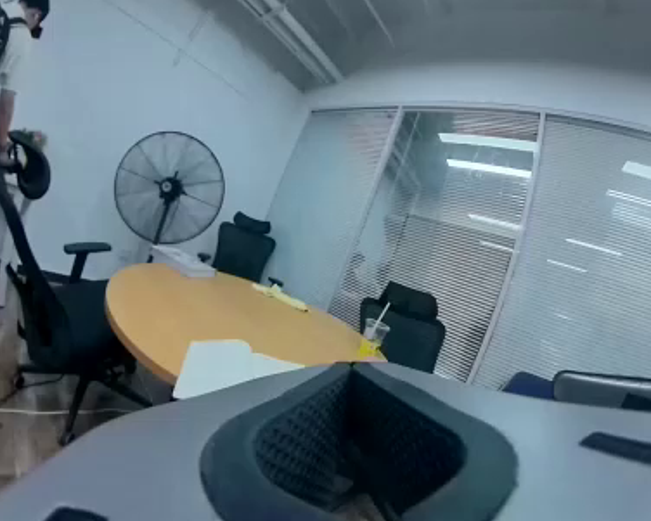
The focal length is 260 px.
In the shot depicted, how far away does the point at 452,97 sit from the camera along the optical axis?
1.62m

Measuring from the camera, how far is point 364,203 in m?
1.93

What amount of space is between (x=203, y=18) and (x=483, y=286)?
3045 mm

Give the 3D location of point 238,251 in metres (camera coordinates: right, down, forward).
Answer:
(-0.743, -0.067, 2.175)

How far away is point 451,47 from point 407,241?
1793 millimetres

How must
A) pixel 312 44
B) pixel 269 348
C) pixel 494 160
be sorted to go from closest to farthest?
1. pixel 269 348
2. pixel 494 160
3. pixel 312 44

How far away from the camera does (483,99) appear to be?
146.4cm

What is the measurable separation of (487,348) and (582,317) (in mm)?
545

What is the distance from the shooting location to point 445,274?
1518 millimetres

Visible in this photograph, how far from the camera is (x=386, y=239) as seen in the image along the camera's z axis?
1.80 metres

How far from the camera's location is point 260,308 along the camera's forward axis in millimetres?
1016

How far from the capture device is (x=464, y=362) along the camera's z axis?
4.446 feet

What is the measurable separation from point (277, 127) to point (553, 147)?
8.100 feet

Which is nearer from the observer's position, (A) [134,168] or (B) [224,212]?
(A) [134,168]

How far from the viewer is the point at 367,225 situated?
1.91 meters

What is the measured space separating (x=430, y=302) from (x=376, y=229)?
68.7 centimetres

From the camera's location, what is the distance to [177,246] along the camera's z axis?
2120 millimetres

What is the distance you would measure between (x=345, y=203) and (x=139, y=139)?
5.710ft

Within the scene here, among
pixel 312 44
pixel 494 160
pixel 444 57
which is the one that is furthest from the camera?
pixel 312 44

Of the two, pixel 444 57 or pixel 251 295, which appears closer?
pixel 251 295

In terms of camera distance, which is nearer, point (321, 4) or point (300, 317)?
point (300, 317)

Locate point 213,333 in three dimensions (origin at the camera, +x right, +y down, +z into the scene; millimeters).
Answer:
(-295, 194, 663)

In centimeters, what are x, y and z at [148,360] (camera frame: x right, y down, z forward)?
(-33.9, 19.6, 44.2)
